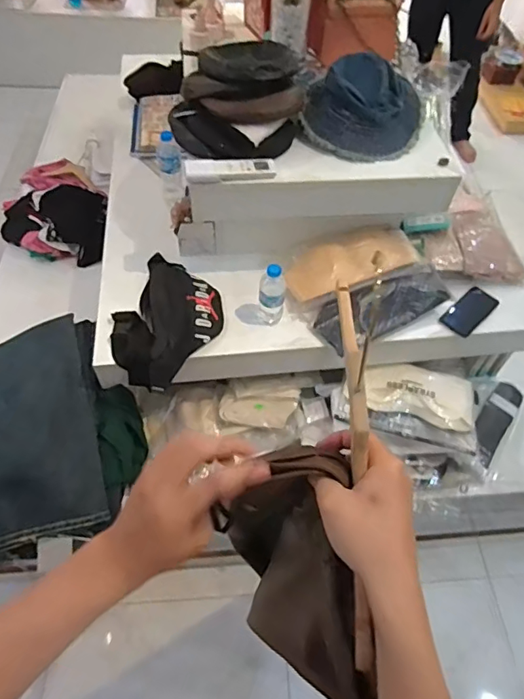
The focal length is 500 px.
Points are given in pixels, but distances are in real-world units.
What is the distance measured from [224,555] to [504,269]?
3.432 feet

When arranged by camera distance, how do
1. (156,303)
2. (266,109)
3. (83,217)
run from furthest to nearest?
(83,217) > (156,303) > (266,109)

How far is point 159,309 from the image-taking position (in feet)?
3.772

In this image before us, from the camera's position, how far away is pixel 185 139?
1.093 metres

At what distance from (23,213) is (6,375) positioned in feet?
2.480

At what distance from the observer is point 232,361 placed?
1.140 m

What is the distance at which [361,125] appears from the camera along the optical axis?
3.478 ft

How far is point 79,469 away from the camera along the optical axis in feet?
3.545

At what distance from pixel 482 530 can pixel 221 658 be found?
0.805 m

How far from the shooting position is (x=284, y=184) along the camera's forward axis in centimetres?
103.8

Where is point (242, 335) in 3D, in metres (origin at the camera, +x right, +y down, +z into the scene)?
(-0.044, -0.033, 1.157)

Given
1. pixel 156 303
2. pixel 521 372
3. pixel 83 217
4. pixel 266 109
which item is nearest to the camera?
pixel 266 109

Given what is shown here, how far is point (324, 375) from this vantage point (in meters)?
1.242

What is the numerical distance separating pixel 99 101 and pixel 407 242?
5.371 feet

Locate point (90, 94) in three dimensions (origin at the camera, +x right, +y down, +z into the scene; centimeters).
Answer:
(-75.8, -112.9, 216.4)

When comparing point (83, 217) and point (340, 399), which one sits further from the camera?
point (83, 217)

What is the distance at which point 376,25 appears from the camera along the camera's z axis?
1229 millimetres

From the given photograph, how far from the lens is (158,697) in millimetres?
1179

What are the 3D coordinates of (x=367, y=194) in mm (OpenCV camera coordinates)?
(240, -352, 1105)

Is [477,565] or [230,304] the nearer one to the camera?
[230,304]

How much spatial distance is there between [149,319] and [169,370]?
0.132 meters

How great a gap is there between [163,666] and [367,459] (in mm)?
1098
